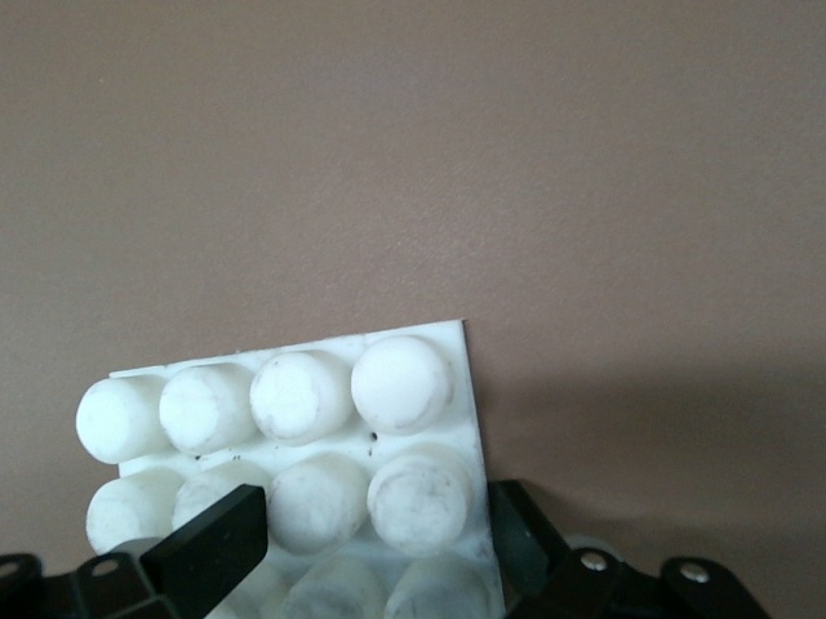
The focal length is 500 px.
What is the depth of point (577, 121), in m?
0.149
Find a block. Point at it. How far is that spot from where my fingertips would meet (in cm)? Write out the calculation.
Where the fingertips would meet: pixel (383, 493), depth ~ 16.4 cm
Block: pixel (354, 428), depth ~ 15.4 cm
Forward = object depth - fingertip depth = 15.4 - 16.4 = -1.0 cm
Right of the fingertips ~ -0.8 cm
Down from the fingertips ~ -2.4 cm
Distance = sqrt(forward**2 + right**2 + down**2) = sqrt((-1.0)**2 + (-0.8)**2 + (-2.4)**2) = 2.7 cm
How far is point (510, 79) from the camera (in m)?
0.155
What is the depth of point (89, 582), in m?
0.096
